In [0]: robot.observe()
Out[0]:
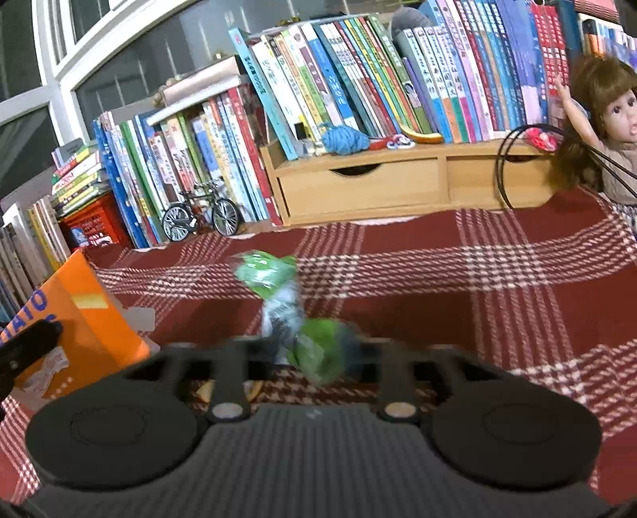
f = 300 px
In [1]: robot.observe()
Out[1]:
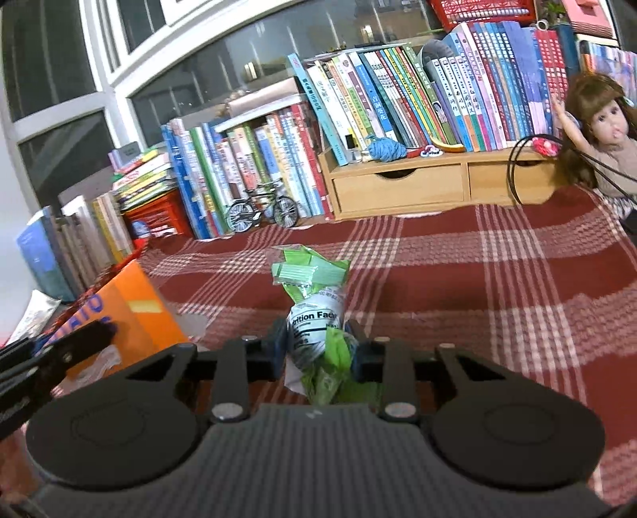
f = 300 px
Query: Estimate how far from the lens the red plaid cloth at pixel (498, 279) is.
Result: The red plaid cloth at pixel (498, 279) sits about 28.4 centimetres away.
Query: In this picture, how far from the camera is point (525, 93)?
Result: It's roughly 36.0 centimetres from the lens.
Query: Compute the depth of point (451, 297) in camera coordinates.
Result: About 28.7 centimetres from the camera.
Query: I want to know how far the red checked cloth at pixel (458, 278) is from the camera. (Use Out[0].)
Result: 26.0 centimetres.
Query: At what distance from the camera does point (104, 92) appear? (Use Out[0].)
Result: It's 66.6 centimetres away.
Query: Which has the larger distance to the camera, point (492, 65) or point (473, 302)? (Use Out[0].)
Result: My answer is point (492, 65).
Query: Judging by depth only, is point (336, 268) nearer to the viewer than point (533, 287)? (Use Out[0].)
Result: Nope
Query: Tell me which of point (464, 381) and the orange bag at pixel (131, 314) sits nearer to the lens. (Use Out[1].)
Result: Point (464, 381), it seems.
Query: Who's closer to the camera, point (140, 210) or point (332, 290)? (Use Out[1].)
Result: Point (332, 290) is closer.
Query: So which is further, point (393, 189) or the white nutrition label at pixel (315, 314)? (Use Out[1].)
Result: Point (393, 189).
